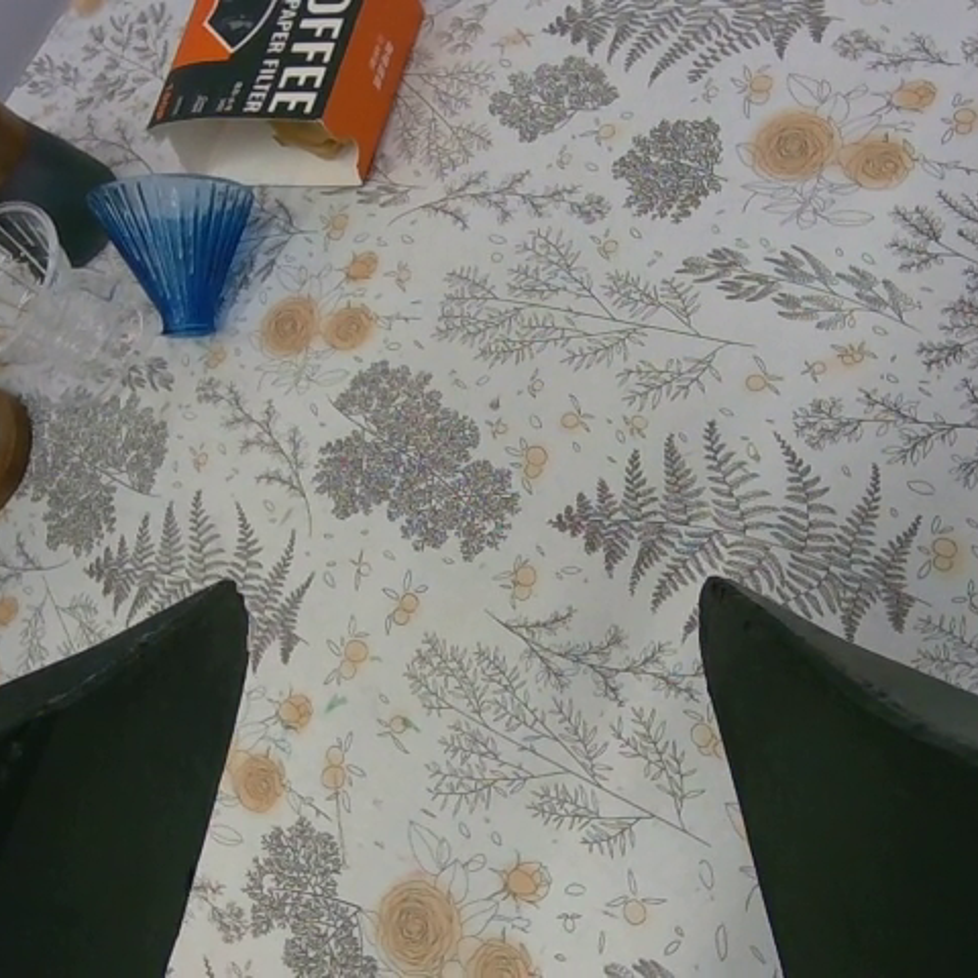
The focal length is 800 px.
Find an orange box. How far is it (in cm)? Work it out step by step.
Pixel: (282, 86)
Edges: (161, 92), (396, 92)
Size in the image = 396 - 161 = 235 px
Actual size ≈ 14.0 cm
Depth = focal length * actual size / size in the image = 800 * 14.0 / 235 = 47.7 cm
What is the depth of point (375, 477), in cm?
42.4
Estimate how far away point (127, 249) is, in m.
0.46
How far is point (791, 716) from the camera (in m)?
0.11
